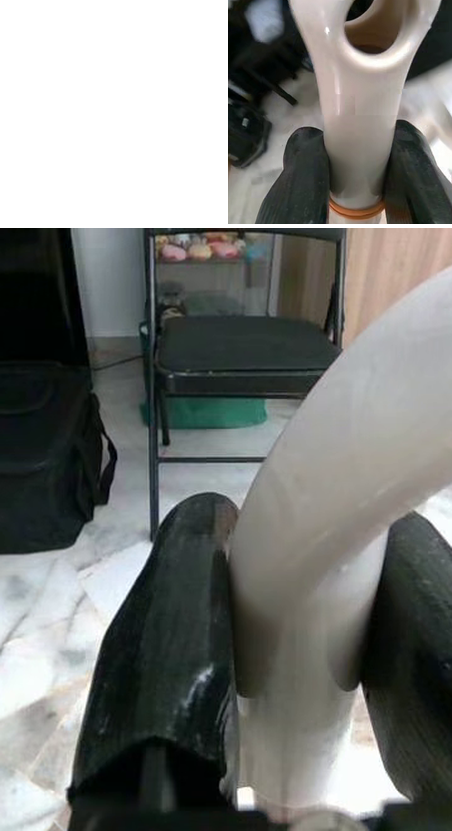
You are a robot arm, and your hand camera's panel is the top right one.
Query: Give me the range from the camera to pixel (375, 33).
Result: 7 cm
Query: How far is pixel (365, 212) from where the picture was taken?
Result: 9 cm
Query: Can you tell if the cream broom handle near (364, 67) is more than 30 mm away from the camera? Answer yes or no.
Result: yes
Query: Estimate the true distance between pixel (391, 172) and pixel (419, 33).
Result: 4 cm
